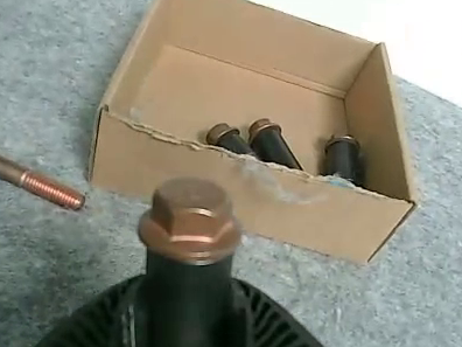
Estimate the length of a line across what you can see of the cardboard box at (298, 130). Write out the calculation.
Actual span: about 15.0 cm
Edges: (114, 74), (409, 165)
Span in the image = sqrt((409 - 114)^2 + (165 - 74)^2) = 309 px
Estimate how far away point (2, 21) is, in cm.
33.6
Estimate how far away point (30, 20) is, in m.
0.346
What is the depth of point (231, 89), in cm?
35.2
